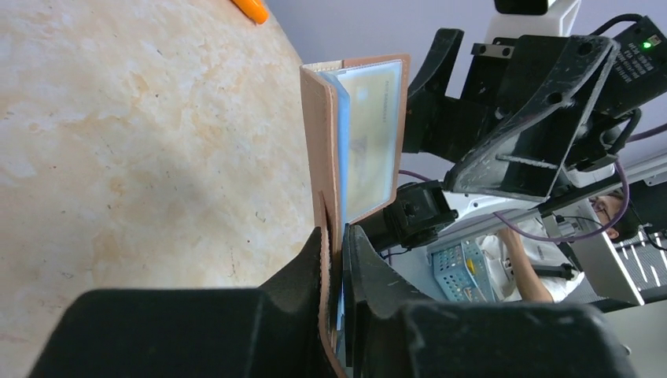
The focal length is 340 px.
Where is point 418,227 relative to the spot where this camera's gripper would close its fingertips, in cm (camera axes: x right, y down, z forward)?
(10.8, 3.2, 31.4)

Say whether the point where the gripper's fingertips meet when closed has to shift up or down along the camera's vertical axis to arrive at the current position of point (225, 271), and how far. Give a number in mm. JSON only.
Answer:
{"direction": "down", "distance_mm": 54}

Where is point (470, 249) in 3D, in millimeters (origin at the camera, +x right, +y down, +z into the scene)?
(411, 187, 1058)

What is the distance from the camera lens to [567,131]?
0.206 metres

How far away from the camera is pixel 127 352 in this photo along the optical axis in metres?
0.031

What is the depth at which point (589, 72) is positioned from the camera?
0.189 metres

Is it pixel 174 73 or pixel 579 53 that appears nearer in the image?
pixel 579 53

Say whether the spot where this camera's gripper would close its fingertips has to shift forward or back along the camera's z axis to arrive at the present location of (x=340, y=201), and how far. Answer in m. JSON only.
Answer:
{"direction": "back", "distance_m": 0.038}

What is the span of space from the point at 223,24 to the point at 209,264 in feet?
1.170

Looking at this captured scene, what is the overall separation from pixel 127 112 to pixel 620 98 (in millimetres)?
390

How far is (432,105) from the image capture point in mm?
273

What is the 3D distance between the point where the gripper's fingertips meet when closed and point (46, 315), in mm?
173

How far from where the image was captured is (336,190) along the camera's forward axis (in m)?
0.109

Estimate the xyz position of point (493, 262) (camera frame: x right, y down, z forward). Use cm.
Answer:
(63.9, 30.4, 140.0)

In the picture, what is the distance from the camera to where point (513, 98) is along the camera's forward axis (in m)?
0.233

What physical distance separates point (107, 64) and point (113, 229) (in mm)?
150

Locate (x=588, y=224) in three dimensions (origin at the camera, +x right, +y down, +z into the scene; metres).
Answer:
(0.676, 0.097, 0.911)

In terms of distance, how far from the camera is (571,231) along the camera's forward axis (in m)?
0.935

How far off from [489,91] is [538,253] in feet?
4.459

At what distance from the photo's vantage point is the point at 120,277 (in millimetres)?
226

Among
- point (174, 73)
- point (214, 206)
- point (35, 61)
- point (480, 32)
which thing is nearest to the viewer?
point (35, 61)

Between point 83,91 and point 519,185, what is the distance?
324mm

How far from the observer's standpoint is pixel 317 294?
8.7cm

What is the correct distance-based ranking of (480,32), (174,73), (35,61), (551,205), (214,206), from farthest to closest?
1. (480,32)
2. (551,205)
3. (174,73)
4. (214,206)
5. (35,61)

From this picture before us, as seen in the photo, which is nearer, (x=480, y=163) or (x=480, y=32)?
(x=480, y=163)

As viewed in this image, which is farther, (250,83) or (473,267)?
(473,267)

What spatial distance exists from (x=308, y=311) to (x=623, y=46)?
300 millimetres
